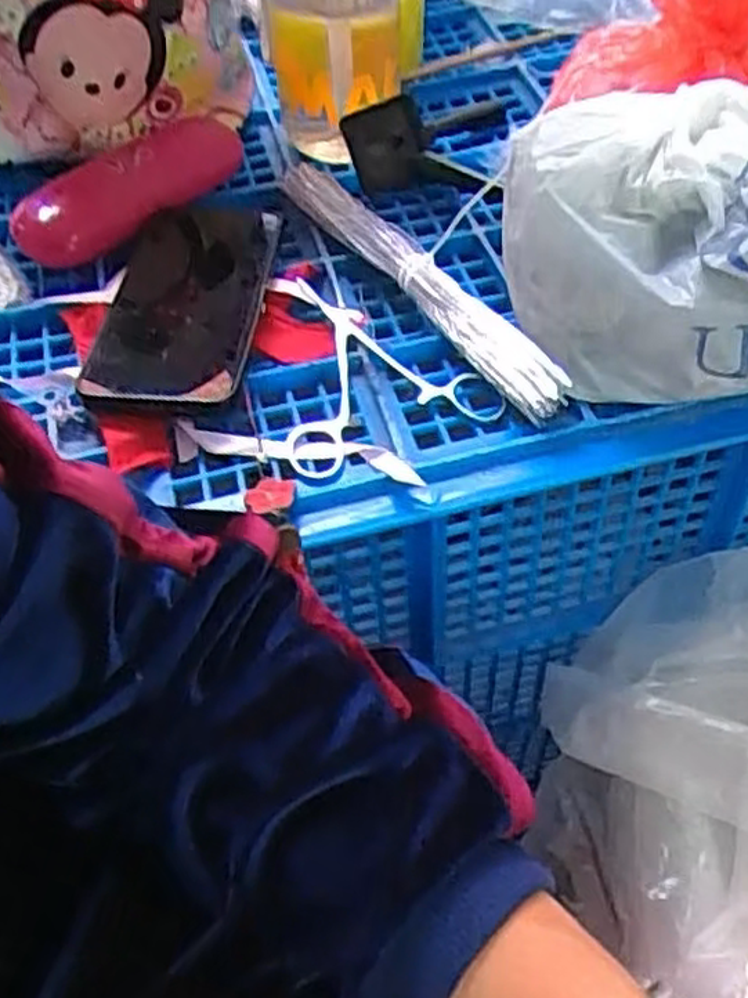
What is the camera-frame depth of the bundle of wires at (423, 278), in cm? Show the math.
Opposite edges: (295, 164), (560, 407)
Actual size parallel to the image plane ≈ 20.1 cm
Apparent size = sqrt((560 - 295)^2 + (407 - 164)^2) = 360 px
Focal length ≈ 940 px
Depth = focal length * actual size / apparent size = 940 * 20.1 / 360 = 52.5 cm
